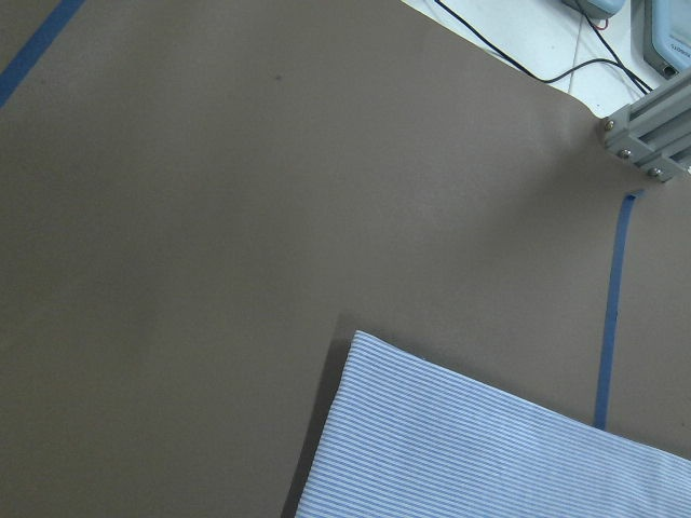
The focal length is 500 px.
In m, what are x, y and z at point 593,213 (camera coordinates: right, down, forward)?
(0.186, -0.037, 0.378)

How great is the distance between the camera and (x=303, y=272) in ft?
0.933

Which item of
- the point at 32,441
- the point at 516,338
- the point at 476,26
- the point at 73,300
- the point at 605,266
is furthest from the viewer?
the point at 476,26

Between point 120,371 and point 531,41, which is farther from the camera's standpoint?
point 531,41

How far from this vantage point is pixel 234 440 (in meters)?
0.246

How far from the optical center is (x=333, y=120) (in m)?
0.321

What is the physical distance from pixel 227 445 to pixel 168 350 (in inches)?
2.14

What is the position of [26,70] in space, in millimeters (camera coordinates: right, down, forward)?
(-168, -101, 263)

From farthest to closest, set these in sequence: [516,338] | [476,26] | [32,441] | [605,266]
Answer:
[476,26], [605,266], [516,338], [32,441]

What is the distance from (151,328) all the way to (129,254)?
0.040 metres

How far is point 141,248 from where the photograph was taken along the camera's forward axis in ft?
0.843

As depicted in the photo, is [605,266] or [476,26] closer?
[605,266]

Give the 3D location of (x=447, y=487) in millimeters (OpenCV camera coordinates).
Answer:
(55, 122, 272)

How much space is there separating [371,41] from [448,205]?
0.422ft

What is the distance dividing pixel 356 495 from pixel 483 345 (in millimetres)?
118

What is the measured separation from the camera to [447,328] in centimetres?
30.6

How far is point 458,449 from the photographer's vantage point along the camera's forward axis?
11.12 inches

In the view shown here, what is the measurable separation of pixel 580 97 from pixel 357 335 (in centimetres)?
45.5

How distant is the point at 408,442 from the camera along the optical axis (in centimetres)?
27.4

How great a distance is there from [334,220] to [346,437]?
123mm

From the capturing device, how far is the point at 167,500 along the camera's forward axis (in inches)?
9.00

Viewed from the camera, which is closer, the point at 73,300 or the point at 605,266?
the point at 73,300

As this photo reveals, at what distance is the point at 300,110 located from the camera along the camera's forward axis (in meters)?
0.315
